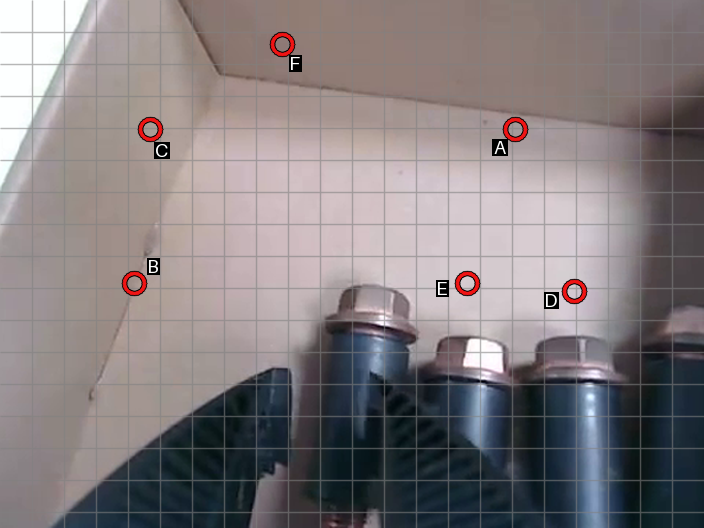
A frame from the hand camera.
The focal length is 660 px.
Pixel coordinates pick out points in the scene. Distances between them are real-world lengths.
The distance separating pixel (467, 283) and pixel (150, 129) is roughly 87 mm.
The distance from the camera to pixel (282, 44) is 175 mm.
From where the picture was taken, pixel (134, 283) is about 170 mm away.
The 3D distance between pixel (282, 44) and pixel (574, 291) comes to 96 mm.
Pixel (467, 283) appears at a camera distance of 159 mm.
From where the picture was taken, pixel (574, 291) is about 155 mm away.
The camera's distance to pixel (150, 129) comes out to 166 mm.
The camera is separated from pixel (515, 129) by 172 mm.
